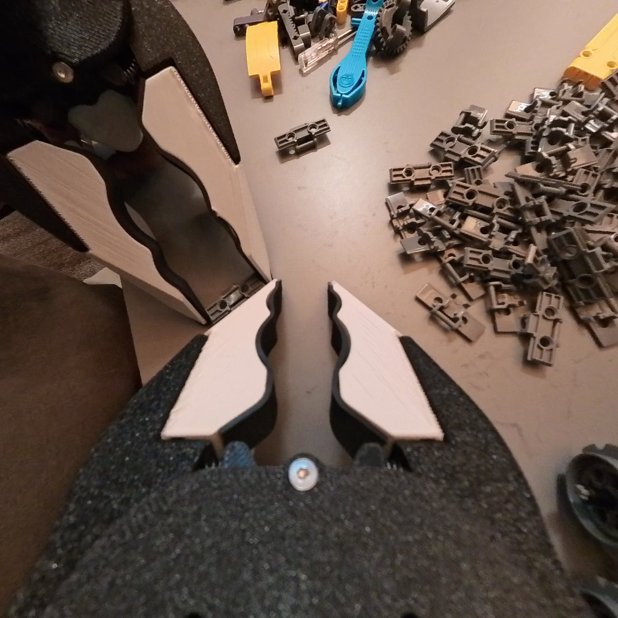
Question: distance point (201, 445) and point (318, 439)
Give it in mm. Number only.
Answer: 90

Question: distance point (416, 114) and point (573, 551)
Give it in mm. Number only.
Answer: 255

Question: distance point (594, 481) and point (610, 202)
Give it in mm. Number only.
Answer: 144

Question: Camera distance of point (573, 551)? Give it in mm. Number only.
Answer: 114

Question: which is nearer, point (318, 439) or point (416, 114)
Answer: point (318, 439)

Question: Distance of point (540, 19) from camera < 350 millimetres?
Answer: yes

